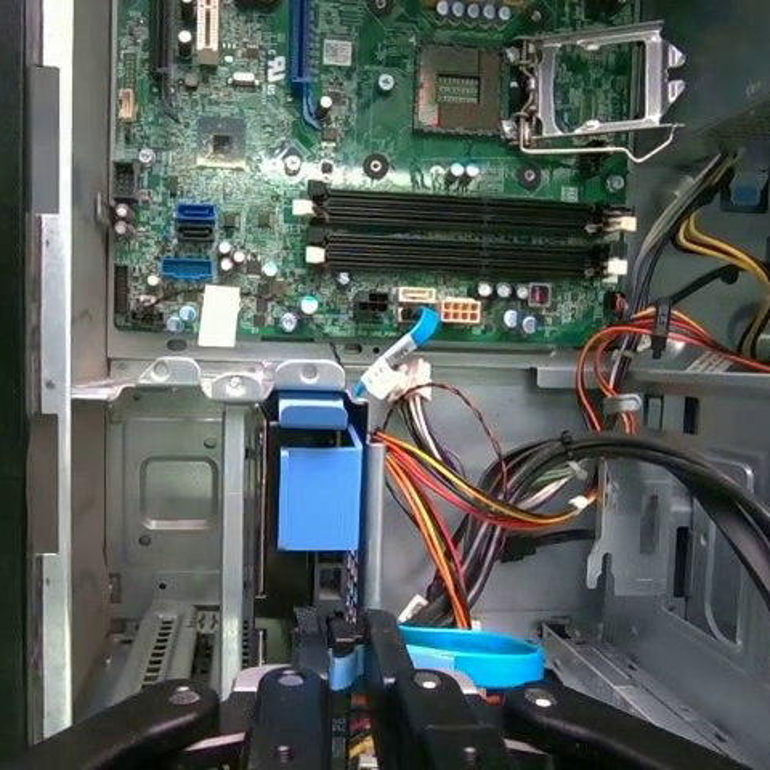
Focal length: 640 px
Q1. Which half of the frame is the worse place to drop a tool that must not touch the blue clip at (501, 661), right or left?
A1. right

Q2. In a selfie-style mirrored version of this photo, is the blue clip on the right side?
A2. no

